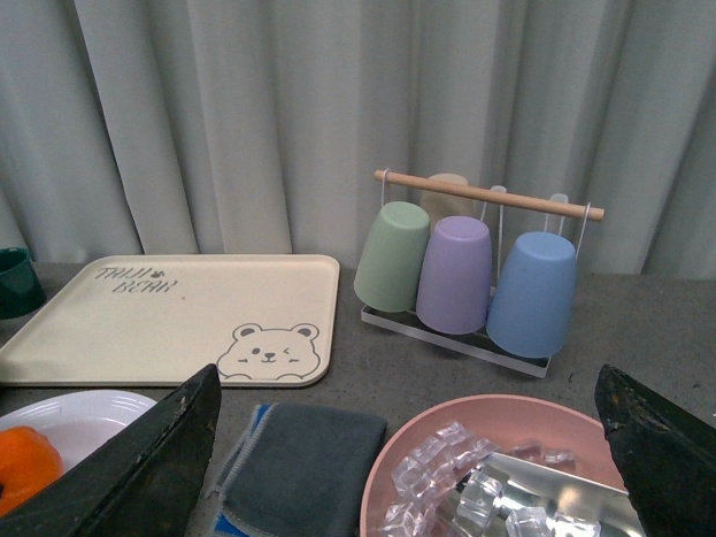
**What's the distance from my viewpoint to the surface at 456,173?
Options: 1032mm | 628mm**
628mm

**Tell me how much more distant the surface at 102,243 is than the surface at 692,421.
Options: 629mm | 209mm | 363mm | 120mm**
629mm

**Does the surface at 431,188 lie farther from the camera than the surface at 651,197?
Options: Yes | No**
No

**what depth is the surface at 595,91 at
Options: 308mm | 572mm**
572mm

**Give the depth of the surface at 236,327 relative to the camera.
Options: 574mm | 988mm | 333mm | 194mm**
574mm

